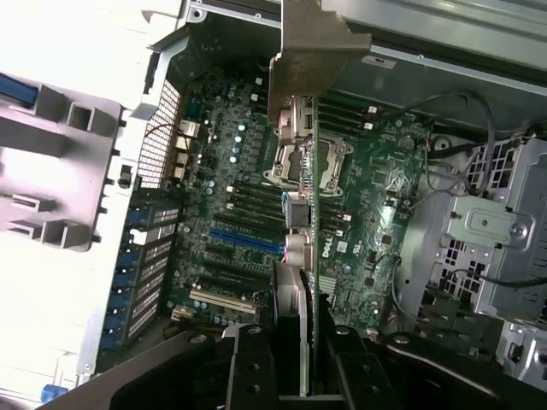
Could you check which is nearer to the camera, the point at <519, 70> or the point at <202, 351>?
The point at <202, 351>
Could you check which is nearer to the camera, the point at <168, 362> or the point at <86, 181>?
The point at <168, 362>
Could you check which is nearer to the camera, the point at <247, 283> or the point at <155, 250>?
The point at <155, 250>
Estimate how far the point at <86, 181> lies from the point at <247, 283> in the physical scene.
Approx. 25.3 cm
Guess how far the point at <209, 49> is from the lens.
Approx. 35.5 cm
